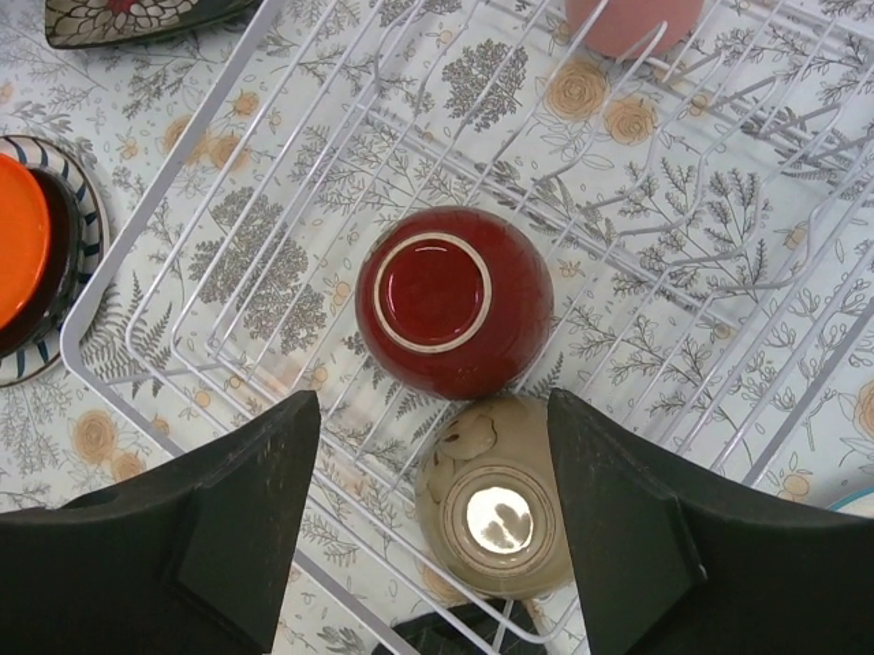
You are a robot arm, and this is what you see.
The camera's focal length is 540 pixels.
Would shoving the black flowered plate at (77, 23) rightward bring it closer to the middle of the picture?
Yes.

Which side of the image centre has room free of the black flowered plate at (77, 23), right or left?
Right.

